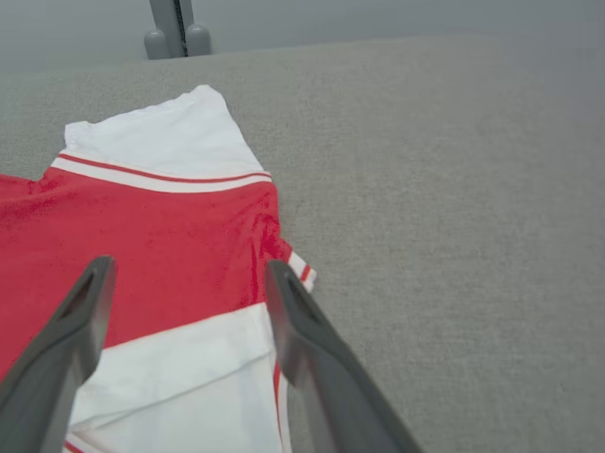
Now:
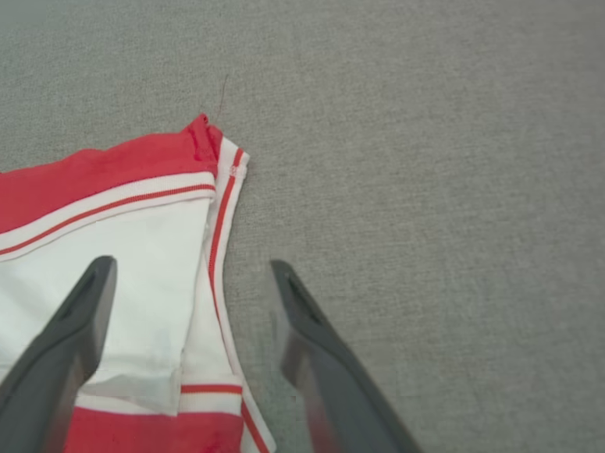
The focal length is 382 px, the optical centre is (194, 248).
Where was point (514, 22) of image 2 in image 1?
[558, 174]
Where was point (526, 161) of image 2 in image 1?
[569, 311]
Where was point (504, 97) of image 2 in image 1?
[550, 247]
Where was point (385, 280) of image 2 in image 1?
[440, 412]
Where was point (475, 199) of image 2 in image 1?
[524, 342]
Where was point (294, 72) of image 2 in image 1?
[357, 193]
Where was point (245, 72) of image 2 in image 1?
[311, 186]
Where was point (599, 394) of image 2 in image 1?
out of view
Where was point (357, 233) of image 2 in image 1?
[415, 361]
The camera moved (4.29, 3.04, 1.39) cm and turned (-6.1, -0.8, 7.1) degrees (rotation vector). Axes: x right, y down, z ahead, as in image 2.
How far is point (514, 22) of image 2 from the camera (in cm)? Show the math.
In image 1: (558, 174)
Lens distortion: too large to triangulate
Depth ≈ 21.2 cm
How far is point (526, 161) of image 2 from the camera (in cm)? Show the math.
In image 1: (569, 311)
Lens distortion: too large to triangulate
Depth ≈ 18.0 cm
